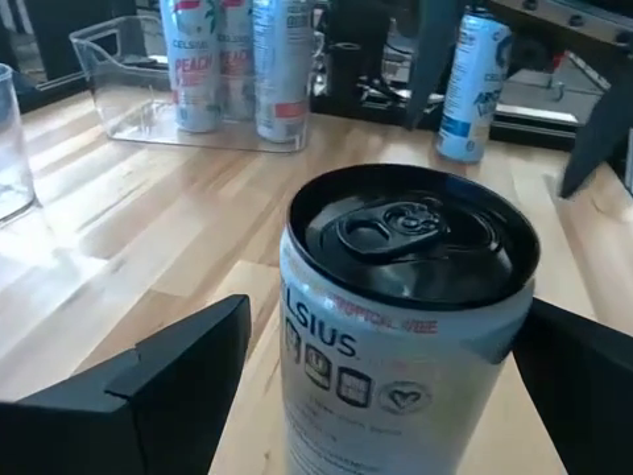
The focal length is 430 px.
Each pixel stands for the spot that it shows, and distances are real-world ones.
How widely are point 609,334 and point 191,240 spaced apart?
0.313 m

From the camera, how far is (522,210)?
0.417m

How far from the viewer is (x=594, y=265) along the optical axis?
34.6 centimetres

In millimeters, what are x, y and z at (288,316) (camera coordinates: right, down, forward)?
(-6, 17, 93)

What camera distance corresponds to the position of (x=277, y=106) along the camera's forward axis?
0.482 m

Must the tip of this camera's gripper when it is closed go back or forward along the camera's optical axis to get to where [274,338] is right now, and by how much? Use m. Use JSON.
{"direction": "forward", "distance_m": 0.160}

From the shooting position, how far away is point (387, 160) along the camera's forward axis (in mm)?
499

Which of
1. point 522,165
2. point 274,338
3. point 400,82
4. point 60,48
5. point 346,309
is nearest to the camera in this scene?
point 346,309

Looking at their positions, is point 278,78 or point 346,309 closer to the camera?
point 346,309

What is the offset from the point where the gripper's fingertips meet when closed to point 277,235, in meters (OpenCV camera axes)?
(-0.050, -0.022, 0.253)

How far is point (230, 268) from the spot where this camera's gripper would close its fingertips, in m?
0.229

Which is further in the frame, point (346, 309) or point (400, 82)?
point (400, 82)

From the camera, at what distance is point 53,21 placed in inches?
94.67

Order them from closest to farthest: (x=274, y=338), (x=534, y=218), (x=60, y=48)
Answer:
(x=274, y=338) < (x=534, y=218) < (x=60, y=48)

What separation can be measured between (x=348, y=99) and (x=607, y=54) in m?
0.445

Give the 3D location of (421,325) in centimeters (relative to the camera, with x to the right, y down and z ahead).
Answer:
(1.9, 1.6, 7.7)

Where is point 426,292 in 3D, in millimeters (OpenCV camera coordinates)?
(21, 10, 78)

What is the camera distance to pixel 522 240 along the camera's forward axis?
9.0 cm

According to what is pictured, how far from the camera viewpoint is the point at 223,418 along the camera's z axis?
92mm

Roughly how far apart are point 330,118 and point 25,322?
444 millimetres

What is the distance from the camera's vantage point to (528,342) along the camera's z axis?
94 mm

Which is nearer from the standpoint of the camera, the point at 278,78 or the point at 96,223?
the point at 96,223

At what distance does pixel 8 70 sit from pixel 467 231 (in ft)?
1.271

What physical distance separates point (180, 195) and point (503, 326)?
1.203 feet

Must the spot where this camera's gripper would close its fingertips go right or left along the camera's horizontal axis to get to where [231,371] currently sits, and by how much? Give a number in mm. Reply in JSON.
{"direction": "left", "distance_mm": 36}

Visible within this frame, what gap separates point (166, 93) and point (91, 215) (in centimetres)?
19.7

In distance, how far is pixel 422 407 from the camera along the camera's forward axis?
0.086 meters
